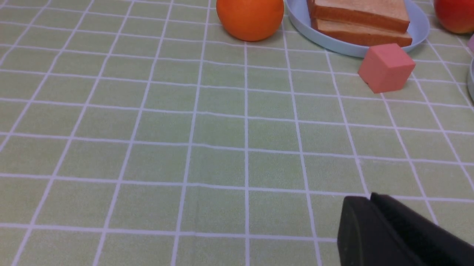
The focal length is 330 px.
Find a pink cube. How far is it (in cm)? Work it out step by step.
Pixel: (386, 67)
Endpoints: (368, 50), (403, 86)
Size in the image = √((403 − 368)² + (86 − 50)²) = 50 px
Real size ≈ 5.4 cm
Depth = focal length × real size / size in the image = 330 × 5.4 / 50 = 35.6 cm
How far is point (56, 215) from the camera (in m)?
0.222
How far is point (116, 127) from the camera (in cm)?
27.9
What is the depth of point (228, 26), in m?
0.373
